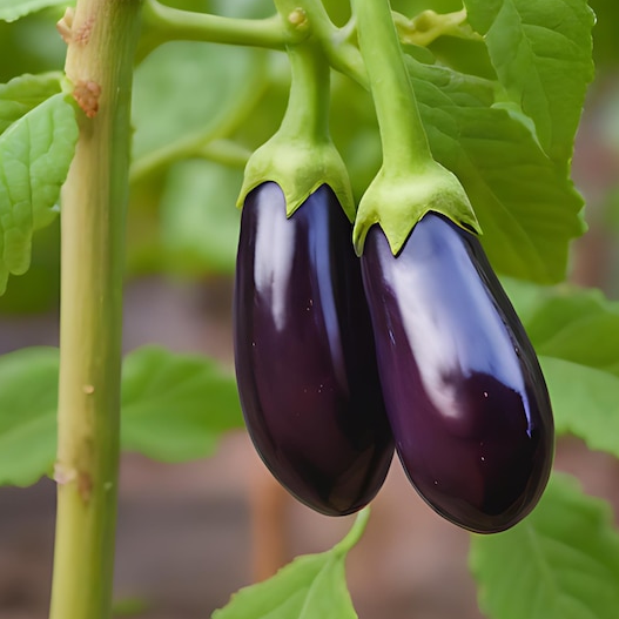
| grip width for the plant branch at (216, 27) (m) | 0.011 |
| the plant branch at (216, 27) depth (m) | 0.606 |
| the green calyx at (303, 140) overall length (m) | 0.066 |
| the eggplant at (309, 351) length estimate (m) | 0.125 |
